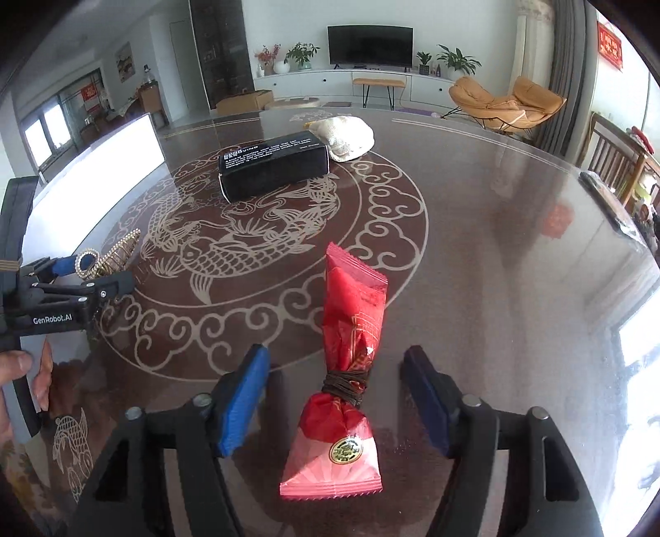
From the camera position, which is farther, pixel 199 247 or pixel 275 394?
pixel 199 247

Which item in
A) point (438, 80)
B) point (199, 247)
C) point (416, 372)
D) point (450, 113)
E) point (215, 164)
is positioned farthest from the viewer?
point (438, 80)

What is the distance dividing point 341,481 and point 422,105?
111.51 inches

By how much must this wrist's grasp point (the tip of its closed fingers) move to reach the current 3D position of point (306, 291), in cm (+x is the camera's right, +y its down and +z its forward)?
(-1.8, -3.2, 2.6)

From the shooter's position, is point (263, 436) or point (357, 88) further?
point (357, 88)

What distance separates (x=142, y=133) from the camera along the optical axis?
271 millimetres

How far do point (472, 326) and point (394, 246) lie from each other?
0.077 metres

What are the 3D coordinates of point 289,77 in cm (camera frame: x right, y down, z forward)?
(-50.2, -231.7, 213.7)

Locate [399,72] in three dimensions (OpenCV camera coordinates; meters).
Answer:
(0.645, -2.086, 1.805)

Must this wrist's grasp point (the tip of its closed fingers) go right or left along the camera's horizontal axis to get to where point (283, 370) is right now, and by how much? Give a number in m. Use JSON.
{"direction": "left", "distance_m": 0.028}

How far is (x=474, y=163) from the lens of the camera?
0.854 ft

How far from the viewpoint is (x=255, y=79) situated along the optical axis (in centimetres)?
221.1

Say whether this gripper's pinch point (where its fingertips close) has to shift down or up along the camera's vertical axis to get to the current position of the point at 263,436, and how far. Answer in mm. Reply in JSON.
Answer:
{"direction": "down", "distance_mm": 38}

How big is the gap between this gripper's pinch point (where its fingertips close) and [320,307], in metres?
0.030

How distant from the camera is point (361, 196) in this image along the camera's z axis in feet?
0.703

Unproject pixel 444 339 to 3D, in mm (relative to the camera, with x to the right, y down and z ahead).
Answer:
(61, 31, 130)

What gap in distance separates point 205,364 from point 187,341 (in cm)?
2.2

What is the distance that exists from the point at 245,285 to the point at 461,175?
0.807ft

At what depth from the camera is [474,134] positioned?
13.12 inches

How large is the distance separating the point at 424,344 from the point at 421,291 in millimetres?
35

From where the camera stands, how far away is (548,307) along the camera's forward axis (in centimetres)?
13.4

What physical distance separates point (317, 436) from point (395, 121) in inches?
17.48

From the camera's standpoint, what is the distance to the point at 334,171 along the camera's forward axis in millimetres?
244

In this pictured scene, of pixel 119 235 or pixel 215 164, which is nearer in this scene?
pixel 119 235

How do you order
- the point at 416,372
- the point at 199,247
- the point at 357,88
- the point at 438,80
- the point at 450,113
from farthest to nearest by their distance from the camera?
the point at 357,88 → the point at 438,80 → the point at 450,113 → the point at 199,247 → the point at 416,372

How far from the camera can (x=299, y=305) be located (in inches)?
5.88

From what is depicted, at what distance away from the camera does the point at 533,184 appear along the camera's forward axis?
0.237m
